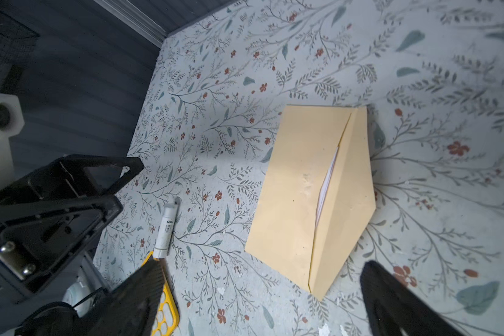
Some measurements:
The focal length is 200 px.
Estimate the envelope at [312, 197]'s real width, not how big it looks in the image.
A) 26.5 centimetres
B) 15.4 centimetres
B
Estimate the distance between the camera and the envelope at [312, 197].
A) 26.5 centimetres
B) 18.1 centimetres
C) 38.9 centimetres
A
